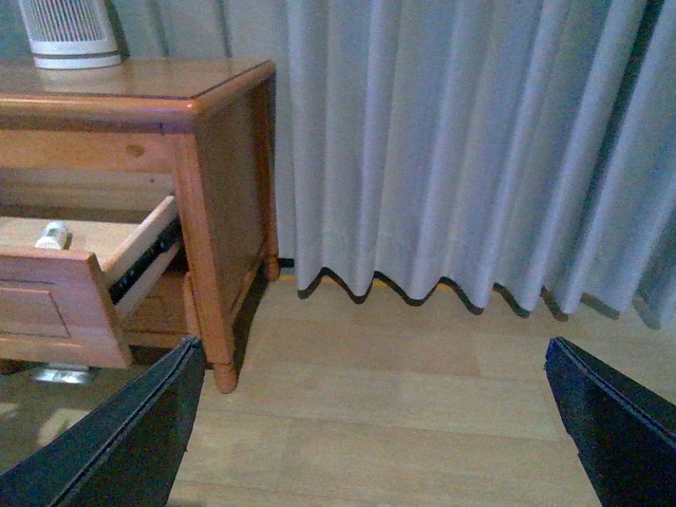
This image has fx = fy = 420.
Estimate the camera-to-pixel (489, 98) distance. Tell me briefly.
Seen from the camera, pixel (489, 98) lies at a depth of 29.4 inches.
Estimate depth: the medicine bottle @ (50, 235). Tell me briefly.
Relative to the camera, the medicine bottle @ (50, 235) sits at a depth of 21.6 inches.
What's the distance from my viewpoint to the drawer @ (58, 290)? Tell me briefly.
The distance between the lens and the drawer @ (58, 290) is 15.3 inches.
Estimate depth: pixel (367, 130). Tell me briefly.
The z-distance from the camera to pixel (367, 130) is 30.6 inches.
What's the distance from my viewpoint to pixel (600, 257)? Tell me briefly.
The distance from the camera to pixel (600, 257) is 35.0 inches.
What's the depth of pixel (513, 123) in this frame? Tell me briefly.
In camera coordinates, pixel (513, 123) has a depth of 28.7 inches.
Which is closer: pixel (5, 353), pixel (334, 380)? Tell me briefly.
Between pixel (5, 353) and pixel (334, 380), the lens is nearest to pixel (5, 353).
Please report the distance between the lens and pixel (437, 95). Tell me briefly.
Pixel (437, 95) sits 29.0 inches from the camera.
